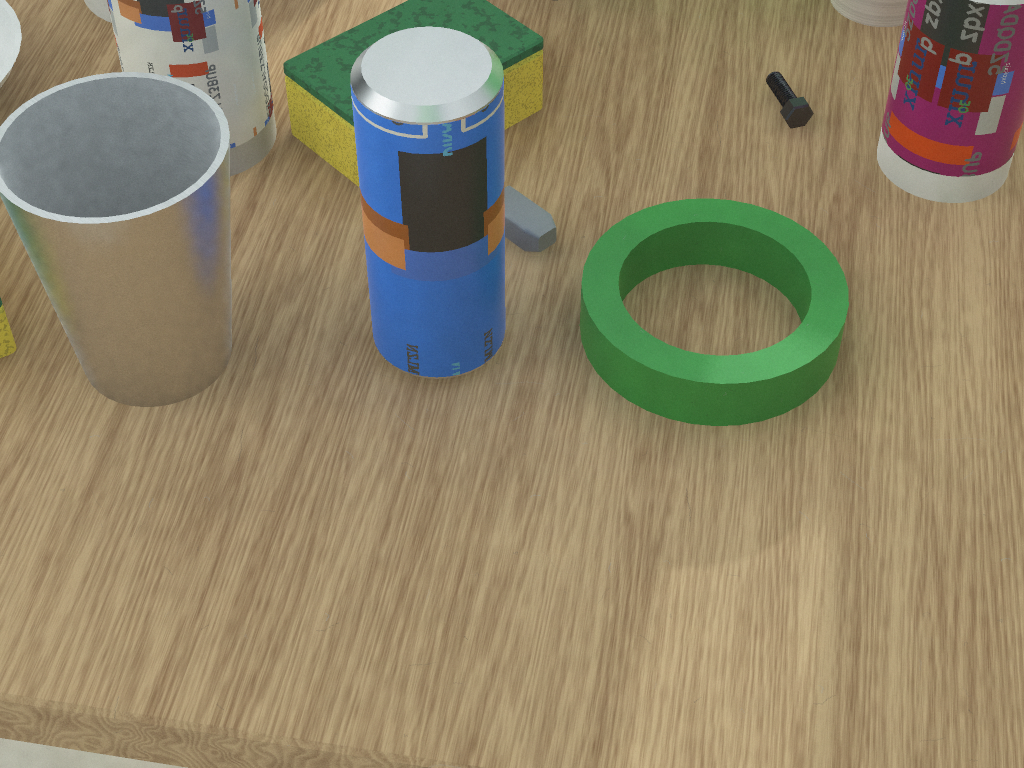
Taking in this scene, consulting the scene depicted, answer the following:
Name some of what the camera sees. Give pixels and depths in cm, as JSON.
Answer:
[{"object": "cup", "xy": [139, 264], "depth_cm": 56.8}, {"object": "bolt", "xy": [789, 101], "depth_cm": 74.5}]

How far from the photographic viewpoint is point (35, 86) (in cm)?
77.2

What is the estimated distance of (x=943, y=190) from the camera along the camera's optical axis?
2.333 feet

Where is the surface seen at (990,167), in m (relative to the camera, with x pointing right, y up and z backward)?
(0.206, 0.093, -0.704)

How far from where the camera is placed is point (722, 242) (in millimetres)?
679

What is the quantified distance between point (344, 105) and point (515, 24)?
9.4 centimetres

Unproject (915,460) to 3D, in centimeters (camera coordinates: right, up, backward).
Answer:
(15.2, -2.9, -61.6)

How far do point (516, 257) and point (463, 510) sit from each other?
13.7 centimetres

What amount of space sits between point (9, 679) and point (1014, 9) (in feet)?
1.480

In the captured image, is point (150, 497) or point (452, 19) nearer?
point (150, 497)

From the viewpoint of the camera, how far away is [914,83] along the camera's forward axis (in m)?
0.685

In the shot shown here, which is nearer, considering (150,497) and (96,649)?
(96,649)

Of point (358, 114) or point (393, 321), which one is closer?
point (358, 114)

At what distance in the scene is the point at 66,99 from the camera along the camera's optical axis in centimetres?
60.1

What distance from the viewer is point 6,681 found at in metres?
0.551

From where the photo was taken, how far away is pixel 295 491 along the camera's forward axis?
0.606 metres

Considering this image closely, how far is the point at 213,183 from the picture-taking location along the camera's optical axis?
56.8 cm

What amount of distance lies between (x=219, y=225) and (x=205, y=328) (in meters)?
0.046
